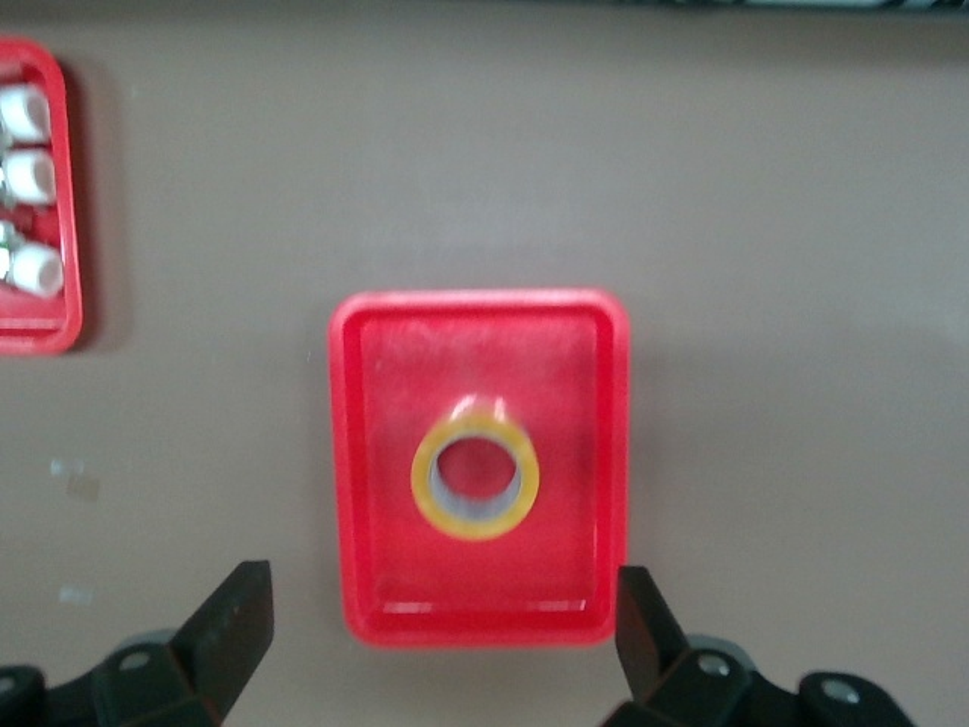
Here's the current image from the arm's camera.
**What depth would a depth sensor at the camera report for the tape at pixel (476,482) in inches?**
Its depth is about 22.1in.

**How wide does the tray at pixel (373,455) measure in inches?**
About 10.5in, judging by the image.

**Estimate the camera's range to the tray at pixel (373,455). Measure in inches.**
Somewhere near 22.0in.

